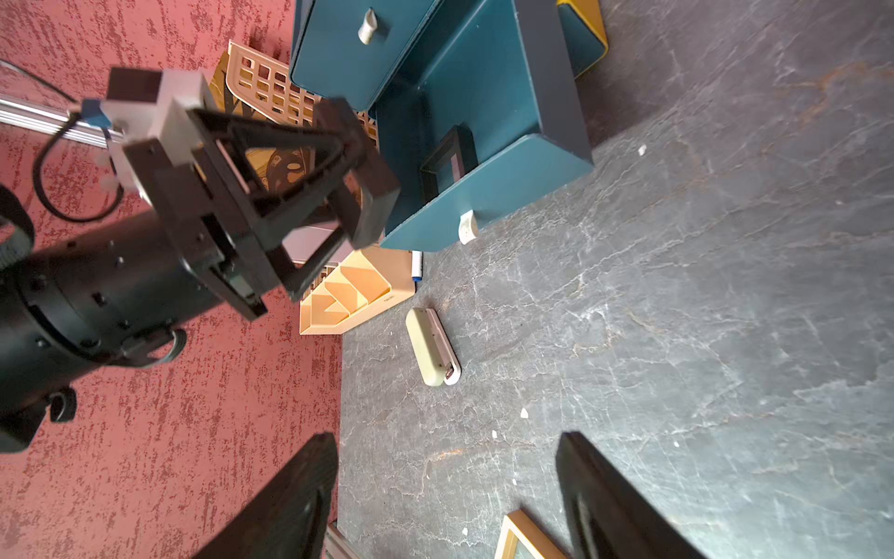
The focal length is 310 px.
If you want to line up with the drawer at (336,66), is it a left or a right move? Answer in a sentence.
For alignment with the drawer at (336,66), the direction of travel is left.
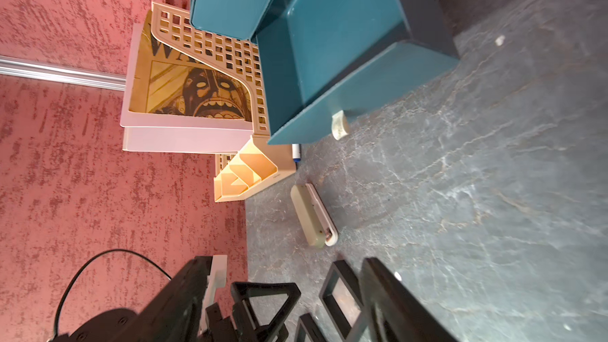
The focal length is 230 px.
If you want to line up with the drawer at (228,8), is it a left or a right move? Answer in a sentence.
For alignment with the drawer at (228,8), the direction of travel is left.
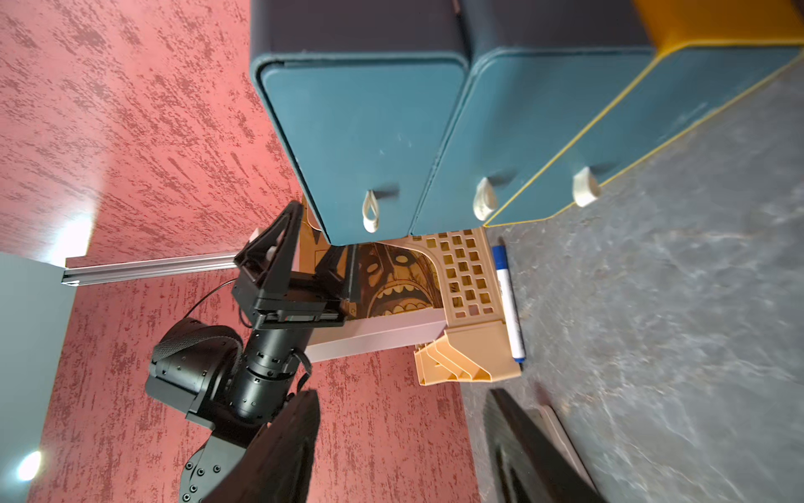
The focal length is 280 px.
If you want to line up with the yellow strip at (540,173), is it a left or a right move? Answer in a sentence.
For alignment with the yellow strip at (540,173), the direction of travel is right.
